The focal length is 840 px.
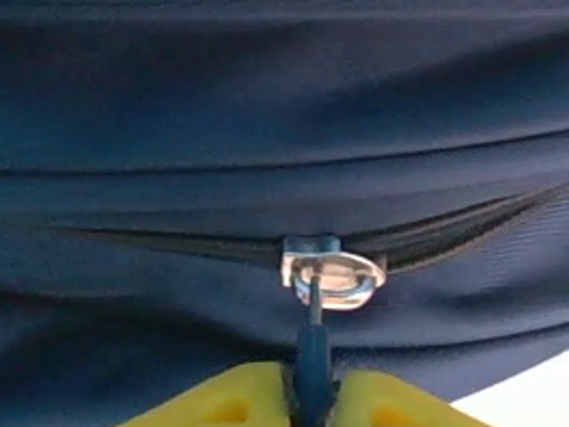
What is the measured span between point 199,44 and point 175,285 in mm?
43

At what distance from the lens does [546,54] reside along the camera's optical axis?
133 mm

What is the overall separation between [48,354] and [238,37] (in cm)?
6.6

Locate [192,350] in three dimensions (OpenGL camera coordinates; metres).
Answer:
(-0.016, -0.024, -0.152)

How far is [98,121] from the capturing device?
129 mm

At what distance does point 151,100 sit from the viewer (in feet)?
0.422

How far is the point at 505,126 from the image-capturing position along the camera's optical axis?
0.132 m

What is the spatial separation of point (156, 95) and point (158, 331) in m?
0.045

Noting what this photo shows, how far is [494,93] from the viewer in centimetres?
13.2

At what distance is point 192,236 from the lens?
141 millimetres

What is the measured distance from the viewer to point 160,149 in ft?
0.425

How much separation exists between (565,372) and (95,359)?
0.135 metres

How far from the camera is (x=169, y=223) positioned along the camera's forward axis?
0.138 m

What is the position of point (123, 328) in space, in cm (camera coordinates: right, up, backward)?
(-2.8, -2.0, -15.2)

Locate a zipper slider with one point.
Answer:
[328, 277]
